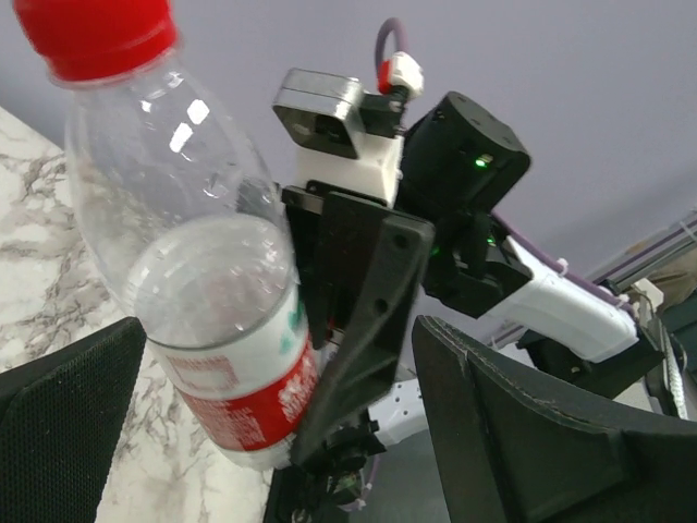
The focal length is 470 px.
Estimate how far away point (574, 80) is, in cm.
59.4
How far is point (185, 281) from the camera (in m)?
0.133
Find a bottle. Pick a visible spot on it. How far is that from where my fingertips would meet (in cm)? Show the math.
Where the fingertips would meet: pixel (276, 326), depth ≈ 14.9 cm
Bottle: pixel (181, 222), depth ≈ 12.6 cm
Ahead = object depth - fingertip depth = 12.6 - 14.9 = -2.3 cm
Right of the fingertips ≈ -2.4 cm
Down from the fingertips ≈ -3.0 cm
Total distance = √(ahead² + right² + down²) = √((-2.3)² + (-2.4)² + (-3.0)²) = 4.5 cm
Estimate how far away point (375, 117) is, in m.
0.230
